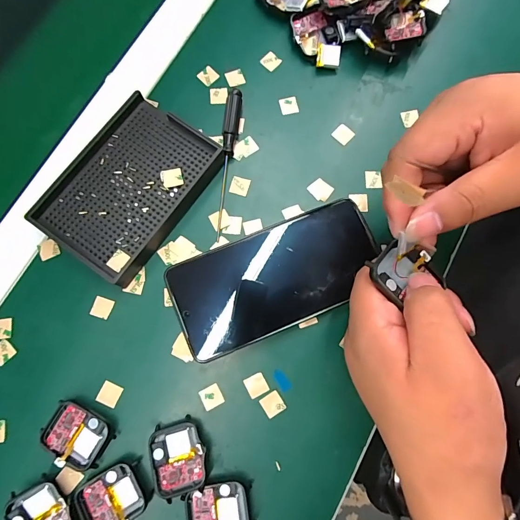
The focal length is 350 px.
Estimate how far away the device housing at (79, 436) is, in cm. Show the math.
Edges: (93, 412), (57, 467)
Real size parallel to the image plane ≈ 4.7 cm
Size in the image = sqrt((93 - 57)^2 + (467 - 412)^2) = 66 px
Distance = focal length * real size / size in the image = 350 * 4.7 / 66 = 24.9 cm
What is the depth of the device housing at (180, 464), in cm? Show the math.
Edges: (177, 421), (177, 496)
Real size parallel to the image plane ≈ 5.4 cm
Size in the image = 496 - 421 = 75 px
Distance = focal length * real size / size in the image = 350 * 5.4 / 75 = 25.2 cm
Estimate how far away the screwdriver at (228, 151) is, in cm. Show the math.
Edges: (237, 88), (216, 240)
Real size parallel to the image plane ≈ 12.9 cm
Size in the image = sqrt((237 - 216)^2 + (240 - 88)^2) = 153 px
Distance = focal length * real size / size in the image = 350 * 12.9 / 153 = 29.5 cm
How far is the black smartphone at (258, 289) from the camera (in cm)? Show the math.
Edges: (178, 319), (373, 237)
Real size parallel to the image plane ≈ 16.6 cm
Size in the image = sqrt((373 - 178)^2 + (319 - 237)^2) = 212 px
Distance = focal length * real size / size in the image = 350 * 16.6 / 212 = 27.4 cm
